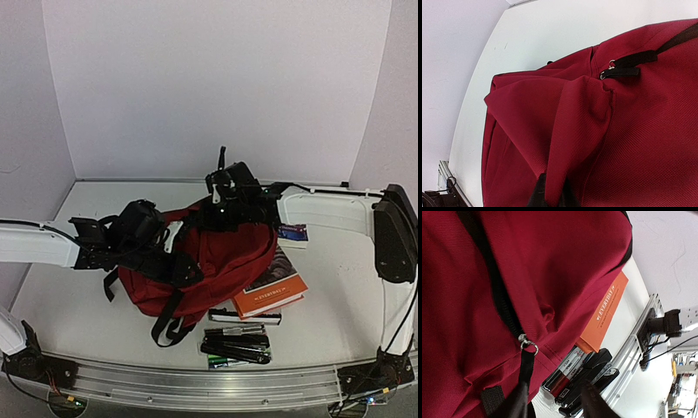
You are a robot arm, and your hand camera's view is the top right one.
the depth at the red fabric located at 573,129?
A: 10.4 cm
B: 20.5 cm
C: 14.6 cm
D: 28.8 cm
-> A
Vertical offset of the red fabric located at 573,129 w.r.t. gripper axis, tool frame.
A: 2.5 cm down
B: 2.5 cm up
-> B
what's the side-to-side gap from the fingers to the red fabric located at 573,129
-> 0.9 cm right
